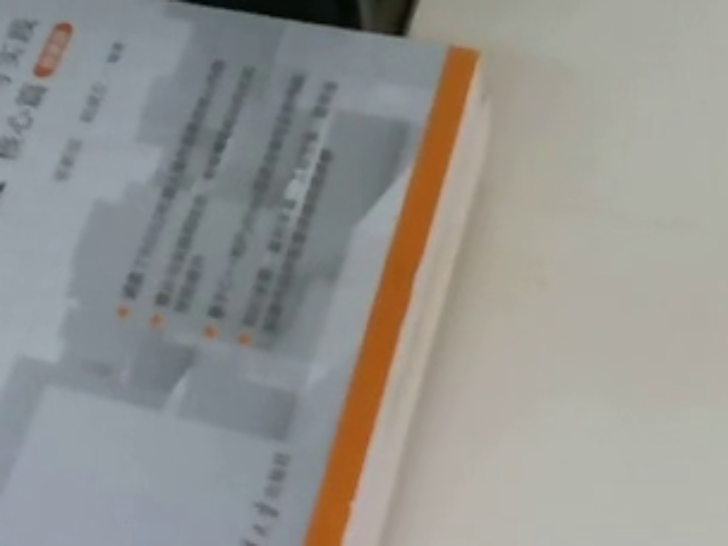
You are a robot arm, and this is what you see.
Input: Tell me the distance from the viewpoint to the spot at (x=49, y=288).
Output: 13.9 inches.
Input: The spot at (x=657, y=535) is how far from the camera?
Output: 14.2 inches.
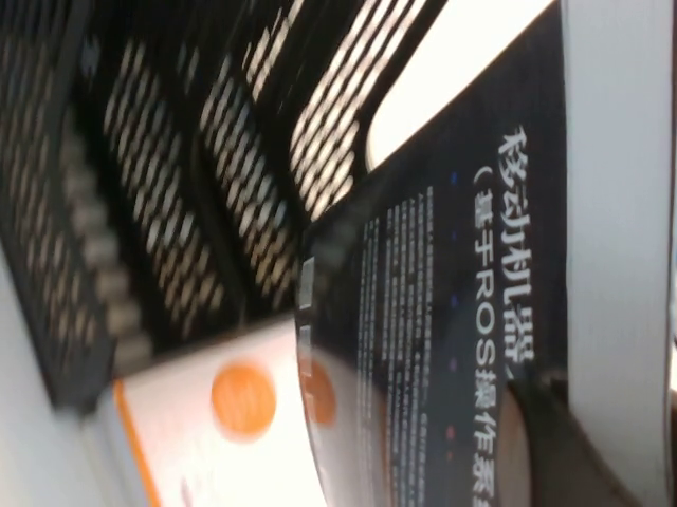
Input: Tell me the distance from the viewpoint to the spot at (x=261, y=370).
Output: 18.8 inches.
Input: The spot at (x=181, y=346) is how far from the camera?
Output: 17.5 inches.
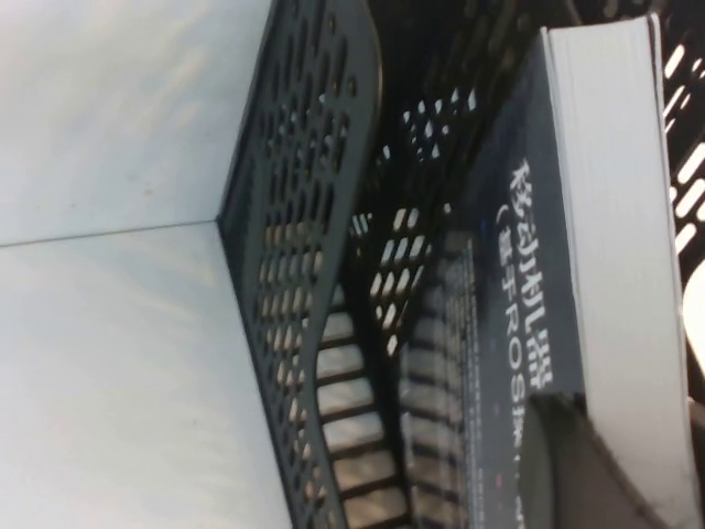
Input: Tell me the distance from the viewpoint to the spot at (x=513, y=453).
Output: 5.8 inches.
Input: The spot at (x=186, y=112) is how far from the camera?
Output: 14.7 inches.
